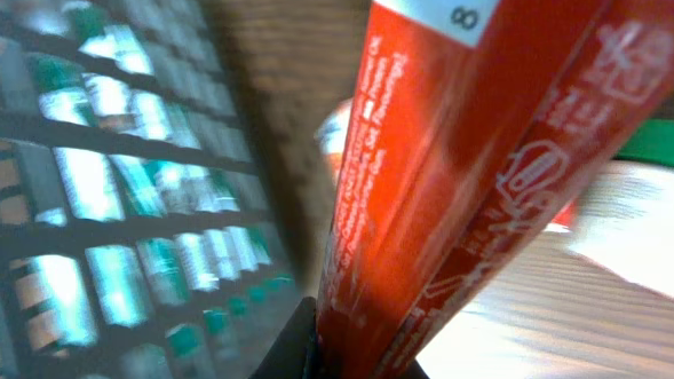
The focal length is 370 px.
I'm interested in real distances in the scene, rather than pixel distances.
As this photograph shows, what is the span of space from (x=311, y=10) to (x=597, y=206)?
0.801 feet

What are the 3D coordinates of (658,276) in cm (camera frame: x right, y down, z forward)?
(15.9, 4.3, 18.3)

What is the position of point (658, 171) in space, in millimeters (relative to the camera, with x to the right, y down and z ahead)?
(159, -9, 183)

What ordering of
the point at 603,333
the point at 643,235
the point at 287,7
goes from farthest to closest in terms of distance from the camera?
the point at 287,7, the point at 603,333, the point at 643,235

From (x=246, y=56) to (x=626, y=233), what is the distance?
29.1 cm

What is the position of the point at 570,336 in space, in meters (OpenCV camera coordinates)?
(0.159, 0.100, 0.252)

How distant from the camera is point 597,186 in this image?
0.202 metres

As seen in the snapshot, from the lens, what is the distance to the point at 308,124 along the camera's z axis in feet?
0.989

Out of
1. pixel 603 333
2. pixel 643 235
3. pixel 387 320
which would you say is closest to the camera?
pixel 387 320

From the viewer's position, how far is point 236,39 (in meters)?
0.318

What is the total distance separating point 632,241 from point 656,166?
0.128ft

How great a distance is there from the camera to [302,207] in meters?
0.304

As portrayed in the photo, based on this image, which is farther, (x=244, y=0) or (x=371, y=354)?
(x=244, y=0)

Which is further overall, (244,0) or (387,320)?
(244,0)

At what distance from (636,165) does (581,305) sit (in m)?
0.110

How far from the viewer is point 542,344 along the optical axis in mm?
257

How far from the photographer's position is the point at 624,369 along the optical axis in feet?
0.800

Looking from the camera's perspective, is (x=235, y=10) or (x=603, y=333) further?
(x=235, y=10)

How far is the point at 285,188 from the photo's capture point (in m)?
0.307

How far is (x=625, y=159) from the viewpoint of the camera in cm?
19.5

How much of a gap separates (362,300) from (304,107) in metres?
0.258

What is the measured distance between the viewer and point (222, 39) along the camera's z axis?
12.66 inches

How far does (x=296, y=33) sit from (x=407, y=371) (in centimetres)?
29.3
